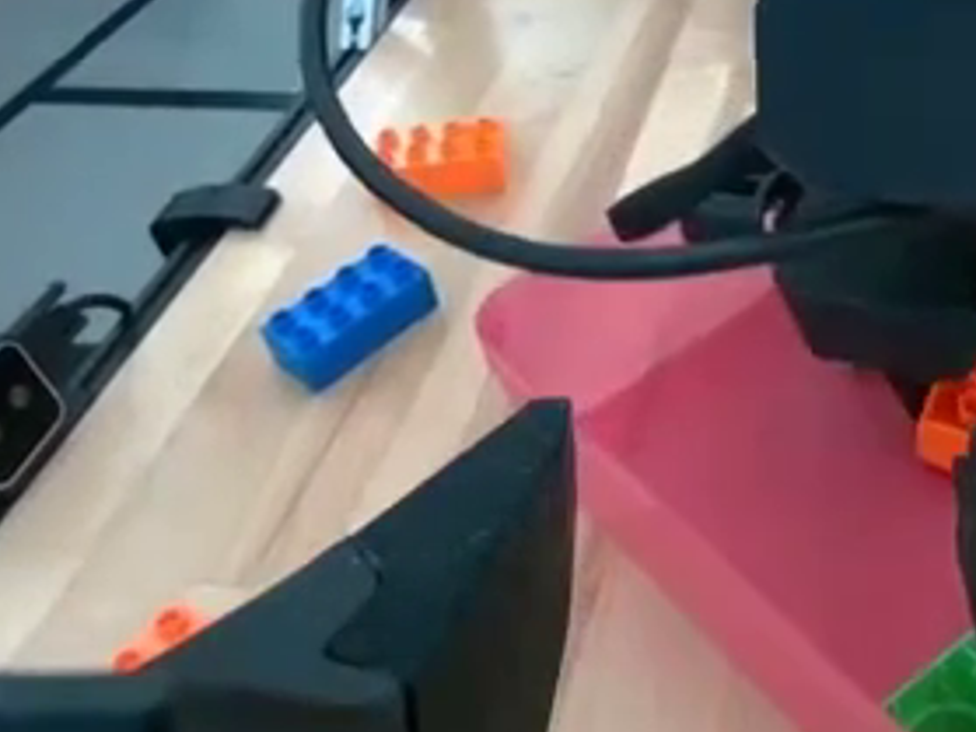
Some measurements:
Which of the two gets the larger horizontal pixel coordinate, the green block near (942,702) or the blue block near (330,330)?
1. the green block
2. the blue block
1. the green block
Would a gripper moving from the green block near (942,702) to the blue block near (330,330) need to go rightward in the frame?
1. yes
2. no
2. no
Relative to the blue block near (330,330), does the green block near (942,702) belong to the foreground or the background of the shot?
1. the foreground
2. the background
1. the foreground
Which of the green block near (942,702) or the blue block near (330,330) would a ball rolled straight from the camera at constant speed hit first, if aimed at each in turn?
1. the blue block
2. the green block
2. the green block
